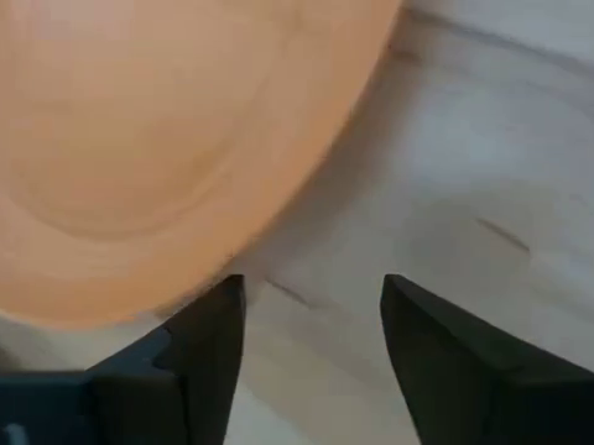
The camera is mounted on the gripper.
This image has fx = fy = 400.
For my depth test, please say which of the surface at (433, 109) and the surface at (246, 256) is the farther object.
The surface at (246, 256), it's more distant.

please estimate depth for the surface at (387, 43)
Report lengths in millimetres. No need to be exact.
About 121 millimeters from the camera.

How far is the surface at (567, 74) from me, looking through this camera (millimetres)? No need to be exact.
Roughly 107 millimeters.

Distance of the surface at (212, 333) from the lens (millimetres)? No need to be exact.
Approximately 72 millimeters.

